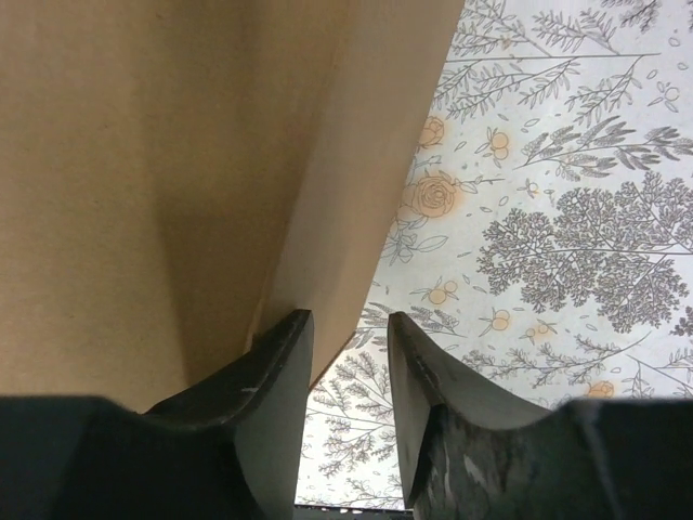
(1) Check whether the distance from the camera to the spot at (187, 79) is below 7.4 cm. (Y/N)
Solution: N
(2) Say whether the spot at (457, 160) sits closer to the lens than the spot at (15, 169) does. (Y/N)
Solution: N
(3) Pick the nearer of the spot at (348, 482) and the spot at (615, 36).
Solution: The spot at (615, 36)
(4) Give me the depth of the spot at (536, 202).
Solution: About 29.8 cm
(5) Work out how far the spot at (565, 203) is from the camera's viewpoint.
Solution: About 29.8 cm
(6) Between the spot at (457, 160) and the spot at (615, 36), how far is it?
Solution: About 11.6 cm
